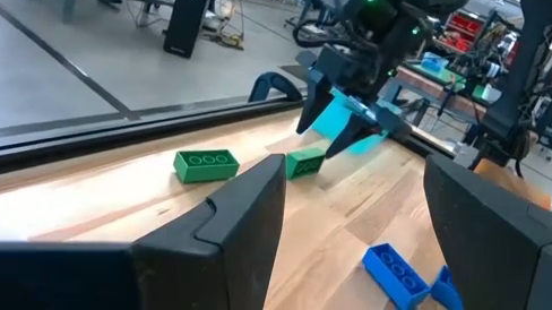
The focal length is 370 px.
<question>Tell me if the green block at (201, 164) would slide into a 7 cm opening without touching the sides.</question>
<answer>yes</answer>
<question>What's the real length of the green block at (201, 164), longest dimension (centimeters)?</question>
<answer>around 6.8 cm</answer>
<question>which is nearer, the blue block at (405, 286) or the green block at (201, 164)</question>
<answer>the blue block</answer>
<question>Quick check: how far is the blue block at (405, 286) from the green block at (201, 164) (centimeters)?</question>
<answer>around 24.4 cm</answer>
